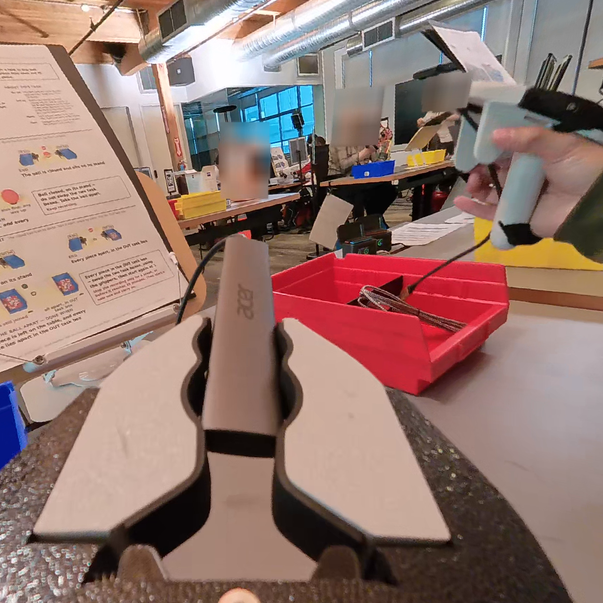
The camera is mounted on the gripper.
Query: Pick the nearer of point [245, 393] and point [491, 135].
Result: Point [245, 393]
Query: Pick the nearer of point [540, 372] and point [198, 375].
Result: Point [198, 375]
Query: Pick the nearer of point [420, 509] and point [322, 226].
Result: Point [420, 509]
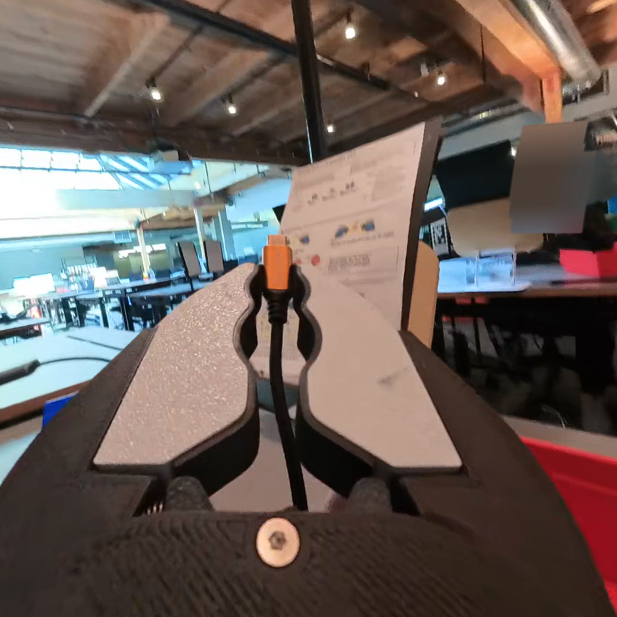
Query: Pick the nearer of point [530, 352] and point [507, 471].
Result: Point [507, 471]
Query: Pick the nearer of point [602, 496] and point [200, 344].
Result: Point [200, 344]
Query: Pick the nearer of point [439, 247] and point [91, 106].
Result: Point [439, 247]
